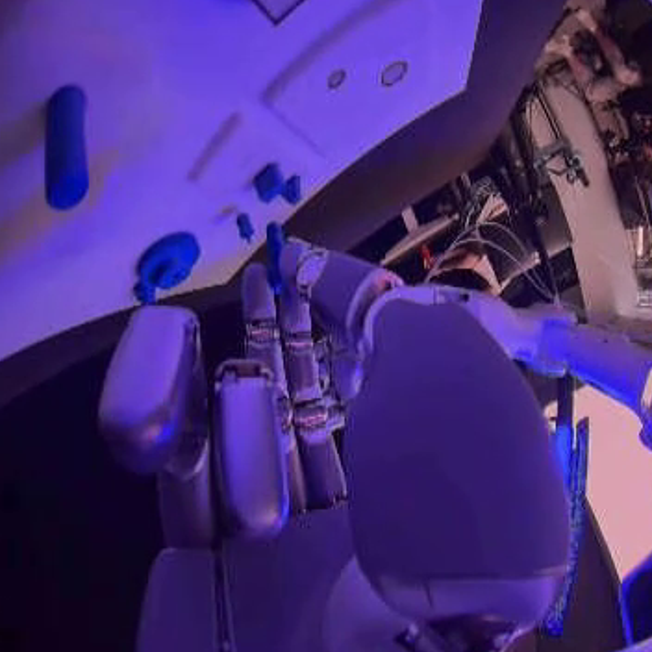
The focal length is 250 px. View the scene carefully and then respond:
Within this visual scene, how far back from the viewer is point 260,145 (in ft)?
0.55

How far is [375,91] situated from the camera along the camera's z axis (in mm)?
167

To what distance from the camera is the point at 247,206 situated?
231 millimetres

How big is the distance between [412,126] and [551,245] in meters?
1.47

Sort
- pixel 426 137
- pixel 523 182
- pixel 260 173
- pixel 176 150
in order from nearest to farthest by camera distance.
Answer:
pixel 176 150 → pixel 260 173 → pixel 426 137 → pixel 523 182

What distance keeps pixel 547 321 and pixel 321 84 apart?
48.9 cm

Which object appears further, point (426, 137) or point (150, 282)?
point (426, 137)

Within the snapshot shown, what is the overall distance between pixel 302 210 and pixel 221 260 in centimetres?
11.7

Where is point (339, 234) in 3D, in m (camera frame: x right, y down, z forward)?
(0.029, -0.161, 0.531)

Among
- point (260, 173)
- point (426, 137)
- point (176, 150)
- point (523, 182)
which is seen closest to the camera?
point (176, 150)

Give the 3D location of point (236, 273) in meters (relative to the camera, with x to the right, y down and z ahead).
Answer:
(-0.141, -0.068, 0.378)

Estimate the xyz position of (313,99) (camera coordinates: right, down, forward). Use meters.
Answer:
(-0.011, -0.127, 0.149)

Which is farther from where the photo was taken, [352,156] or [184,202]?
[352,156]

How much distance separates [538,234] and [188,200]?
71.4 centimetres

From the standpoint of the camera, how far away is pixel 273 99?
0.442 ft

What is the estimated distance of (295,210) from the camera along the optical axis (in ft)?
1.01

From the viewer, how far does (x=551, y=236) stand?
105.5 centimetres

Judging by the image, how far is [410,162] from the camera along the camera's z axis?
35.4 cm

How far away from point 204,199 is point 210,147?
4.8cm

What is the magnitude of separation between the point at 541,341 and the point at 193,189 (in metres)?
0.55

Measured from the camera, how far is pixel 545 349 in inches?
13.93

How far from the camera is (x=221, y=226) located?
23.5cm

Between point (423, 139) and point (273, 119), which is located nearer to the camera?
point (273, 119)
